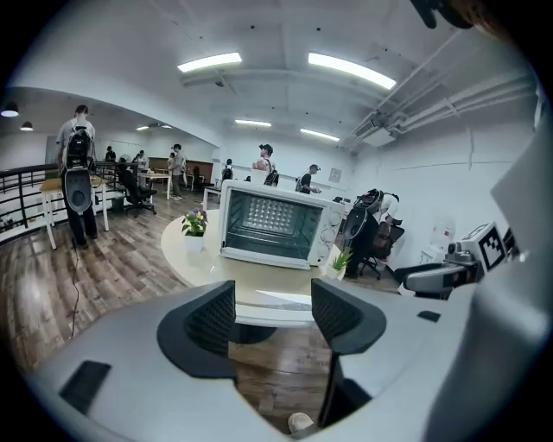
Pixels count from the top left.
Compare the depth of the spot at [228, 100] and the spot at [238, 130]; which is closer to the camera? the spot at [228, 100]
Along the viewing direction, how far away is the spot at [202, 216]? 1.4 feet
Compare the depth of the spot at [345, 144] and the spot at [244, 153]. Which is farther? the spot at [244, 153]
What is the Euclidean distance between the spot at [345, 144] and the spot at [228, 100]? 14.3 feet
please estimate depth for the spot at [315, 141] 15.0 feet
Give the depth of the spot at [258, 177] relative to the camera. 1.4 feet
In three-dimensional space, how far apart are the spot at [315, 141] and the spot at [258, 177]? 17.6 feet
